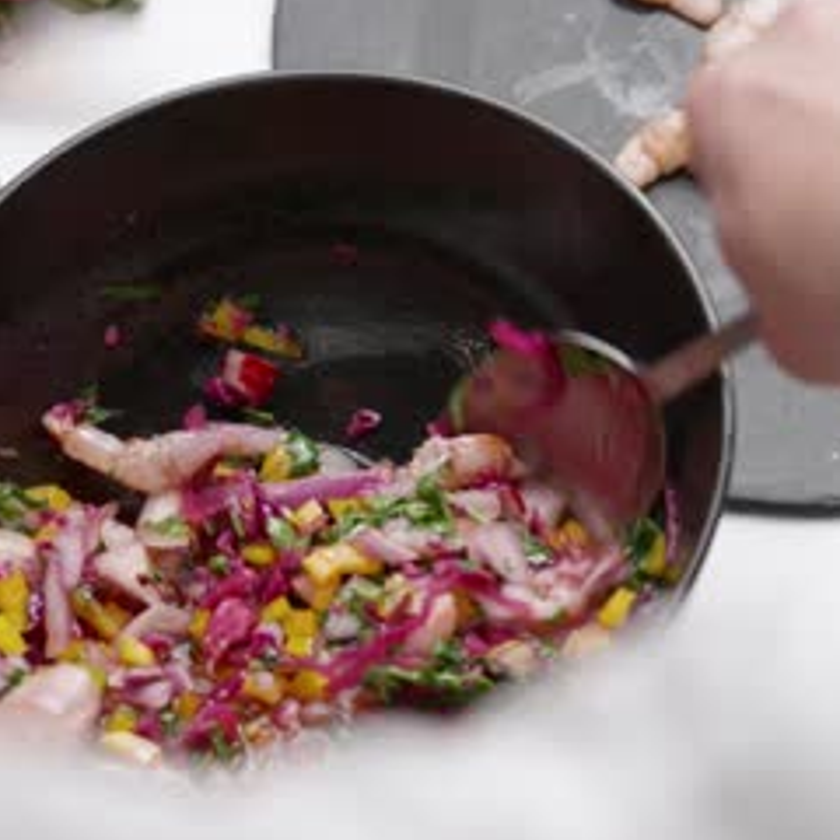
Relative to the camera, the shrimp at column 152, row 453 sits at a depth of 733 mm.
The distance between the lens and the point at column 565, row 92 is 792 mm.
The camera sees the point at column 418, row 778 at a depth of 484 mm.
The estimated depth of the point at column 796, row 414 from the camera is 751 mm.
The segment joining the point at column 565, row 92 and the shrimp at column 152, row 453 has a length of 159 mm.
